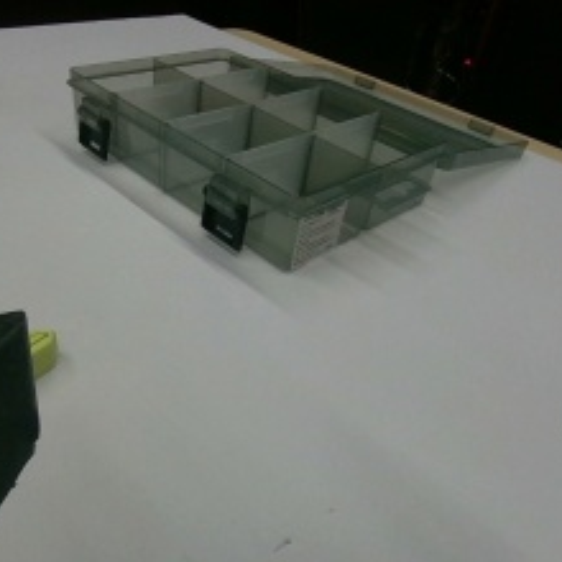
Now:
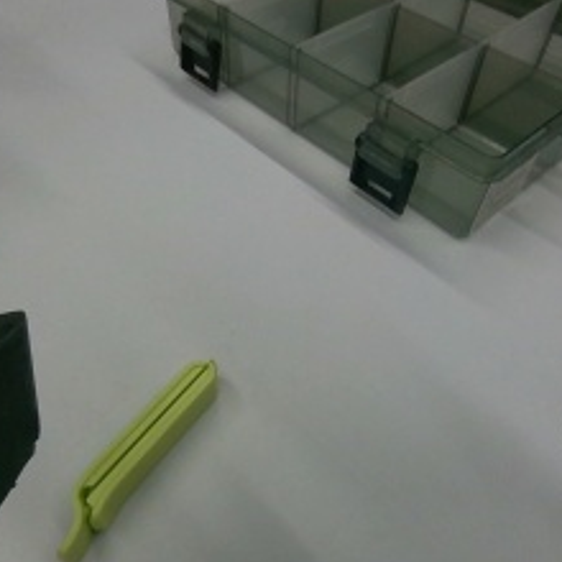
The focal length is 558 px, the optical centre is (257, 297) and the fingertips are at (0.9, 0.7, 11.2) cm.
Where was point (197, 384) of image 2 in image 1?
[36, 345]
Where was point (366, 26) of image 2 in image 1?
[227, 117]
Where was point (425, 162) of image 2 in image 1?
[253, 205]
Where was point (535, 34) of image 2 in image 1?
[360, 138]
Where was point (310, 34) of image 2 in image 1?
[178, 115]
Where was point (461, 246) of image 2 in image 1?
[286, 277]
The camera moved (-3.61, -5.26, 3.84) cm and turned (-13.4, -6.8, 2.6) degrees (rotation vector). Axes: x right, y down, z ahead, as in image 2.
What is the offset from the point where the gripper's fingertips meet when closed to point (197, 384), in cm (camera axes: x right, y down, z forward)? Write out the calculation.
Match in image 1: (36, 345)
Lens distortion: small
With the camera's turn undone = (36, 345) rotated by (13.4, 6.8, -2.6) degrees = (108, 223)
Shift in y = 223 - 384 = -161 px
Pixels from centre = 223 - 297 = -74 px
Depth = (focal length * move down - pixels from centre * move ahead) / shift = (558 * (-5.26) - (-74) * 3.84) / (-161) = (-2935.08 - (-284.16)) / (-161) = -2650.92 / (-161) = 16.5 cm
Right of the camera = (x - centre x) * depth / focal length = (197 - 257) * 16.5 / 558 = -1.8 cm
Down from the camera = (y - centre y) * depth / focal length = (384 - 297) * 16.5 / 558 = 2.6 cm
Offset = (right, down, depth) - fingertips = (-1.8, 2.6, 16.5) - (0.9, 0.7, 11.2) = (-2.7, 1.9, 5.3) cm
Between the fingers? no
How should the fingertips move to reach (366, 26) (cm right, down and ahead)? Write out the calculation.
Match in image 1: (227, 117)
Lens distortion: small
With the camera's turn undone = (227, 117) rotated by (13.4, 6.8, -2.6) degrees = (282, -42)
Shift in x = 282 - 366 = -84 px
Pixels from centre = 282 - 257 = 25 px
Depth = (focal length * move right - pixels from centre * move ahead) / shift = (558 * (-3.61) - 25 * 3.84) / (-84) = (-2014.38 - 96) / (-84) = -2110.38 / (-84) = 25.1 cm
Right of the camera = (x - centre x) * depth / focal length = (366 - 257) * 25.1 / 558 = 4.9 cm
Down from the camera = (y - centre y) * depth / focal length = (26 - 297) * 25.1 / 558 = -12.2 cm
Offset = (right, down, depth) - fingertips = (4.9, -12.2, 25.1) - (0.9, 0.7, 11.2) = (4.0, -12.9, 13.9) cm
Between the fingers? no
